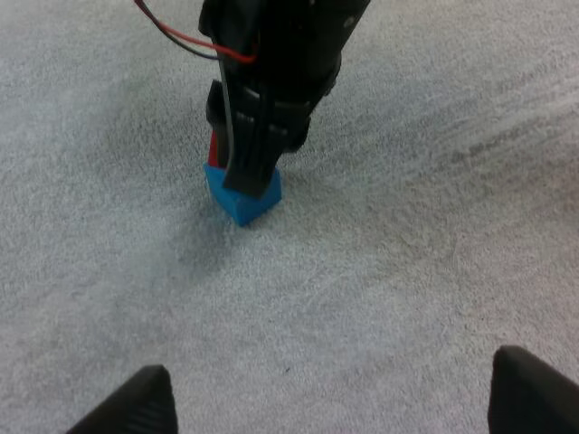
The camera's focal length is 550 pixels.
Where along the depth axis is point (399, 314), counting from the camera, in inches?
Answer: 13.6 in.
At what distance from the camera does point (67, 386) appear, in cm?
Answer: 32.7 cm.
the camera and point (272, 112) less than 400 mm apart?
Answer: Yep.
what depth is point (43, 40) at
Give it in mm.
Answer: 434 mm.
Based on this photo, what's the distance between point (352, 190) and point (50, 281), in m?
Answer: 0.206 m.
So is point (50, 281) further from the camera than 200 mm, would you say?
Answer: Yep.
